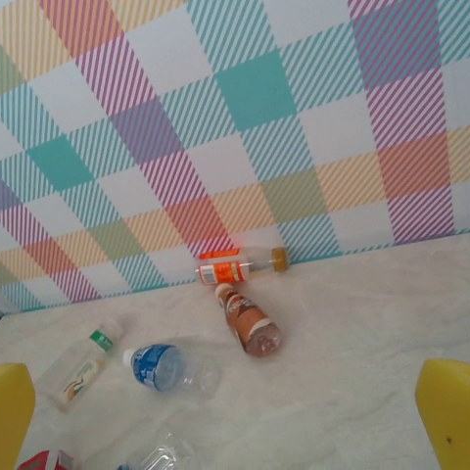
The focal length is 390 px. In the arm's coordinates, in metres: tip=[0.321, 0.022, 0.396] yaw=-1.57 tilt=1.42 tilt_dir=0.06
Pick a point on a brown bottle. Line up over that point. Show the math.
Brown bottle: at (258, 335)
Going straight down, the gripper lands: below the picture
Error right in the picture ≈ -0.077 m
Error up in the picture ≈ 0.290 m
Picture right, in the arm's axes = (cos(yaw), sin(yaw)) = (cos(-1.57), sin(-1.57)) = (0.001, -1.000)
Picture up, in the arm's axes = (-sin(yaw), cos(yaw)) = (1.000, 0.001)
Move = error right × picture right + error up × picture up = -0.077 × (0.001, -1.000) + 0.290 × (1.000, 0.001) = (0.290, 0.077) m
Target = tip + move = (0.321, 0.022) + (0.290, 0.077) = (0.611, 0.099) m
Length of the move = √(0.290² + 0.077²) = 0.300 m
Already lined up (within 0.02 m)? 0.300 ≥ 0.02, so no
